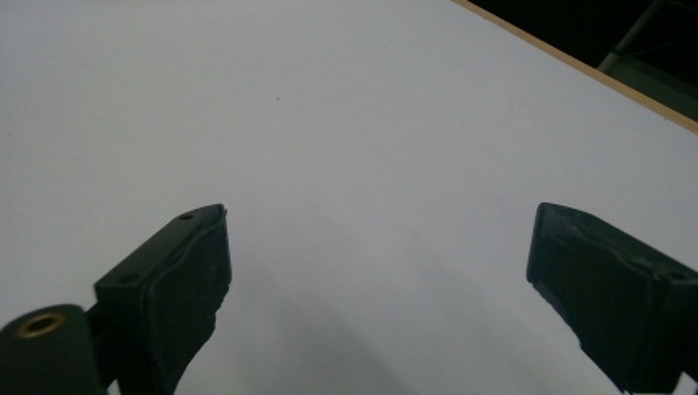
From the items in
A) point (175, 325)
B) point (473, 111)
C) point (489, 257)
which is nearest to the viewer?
point (175, 325)

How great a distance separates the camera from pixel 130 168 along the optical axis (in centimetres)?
16.0

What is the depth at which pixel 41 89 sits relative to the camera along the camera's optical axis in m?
0.18

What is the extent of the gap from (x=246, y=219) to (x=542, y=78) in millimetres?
300

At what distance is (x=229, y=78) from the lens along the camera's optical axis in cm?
22.2

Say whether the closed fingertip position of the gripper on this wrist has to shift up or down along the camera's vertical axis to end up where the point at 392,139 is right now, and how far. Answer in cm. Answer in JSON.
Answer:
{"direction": "up", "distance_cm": 4.2}

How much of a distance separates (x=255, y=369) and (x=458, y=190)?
0.14 metres

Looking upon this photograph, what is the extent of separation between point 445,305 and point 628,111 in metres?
0.29

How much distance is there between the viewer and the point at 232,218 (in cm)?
15.5

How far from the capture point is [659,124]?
309 millimetres

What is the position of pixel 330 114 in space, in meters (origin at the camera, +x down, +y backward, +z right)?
(-0.051, -0.219, -0.011)

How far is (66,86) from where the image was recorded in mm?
186

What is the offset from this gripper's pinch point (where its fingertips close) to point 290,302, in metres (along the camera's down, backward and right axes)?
(0.033, -0.023, -0.031)

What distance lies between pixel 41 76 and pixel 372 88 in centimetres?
19.0

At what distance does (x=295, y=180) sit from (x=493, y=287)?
4.11 inches

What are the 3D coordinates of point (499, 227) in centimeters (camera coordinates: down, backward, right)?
(1.6, -18.6, 7.9)

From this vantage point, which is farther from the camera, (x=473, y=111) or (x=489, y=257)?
(x=473, y=111)

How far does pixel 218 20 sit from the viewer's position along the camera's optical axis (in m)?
0.27

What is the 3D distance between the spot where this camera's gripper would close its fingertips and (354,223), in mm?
56

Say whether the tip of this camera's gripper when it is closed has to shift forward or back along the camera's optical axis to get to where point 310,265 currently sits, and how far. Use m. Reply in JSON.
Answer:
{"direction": "forward", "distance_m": 0.035}

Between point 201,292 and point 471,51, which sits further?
point 471,51

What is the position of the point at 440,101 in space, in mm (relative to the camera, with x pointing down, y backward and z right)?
(-69, -257, 66)

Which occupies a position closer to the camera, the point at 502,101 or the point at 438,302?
the point at 438,302

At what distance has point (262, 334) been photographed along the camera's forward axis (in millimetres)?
126

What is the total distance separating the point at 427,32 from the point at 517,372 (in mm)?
301

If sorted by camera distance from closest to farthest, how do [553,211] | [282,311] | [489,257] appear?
[553,211] → [282,311] → [489,257]

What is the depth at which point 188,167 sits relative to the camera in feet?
0.55
